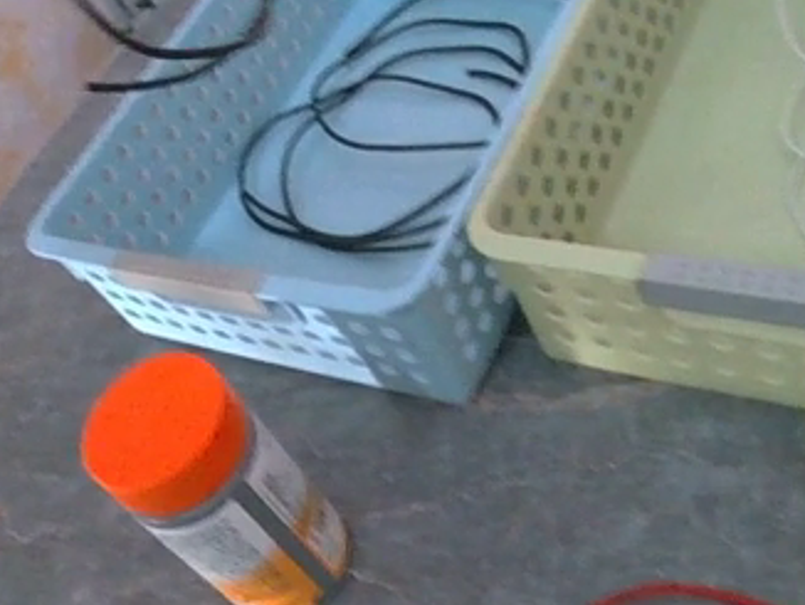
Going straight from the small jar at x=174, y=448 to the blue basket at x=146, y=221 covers 22 cm.
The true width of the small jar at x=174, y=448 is 5 cm.
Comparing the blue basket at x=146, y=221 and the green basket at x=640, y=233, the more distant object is the blue basket.
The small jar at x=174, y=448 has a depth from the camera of 29 cm.
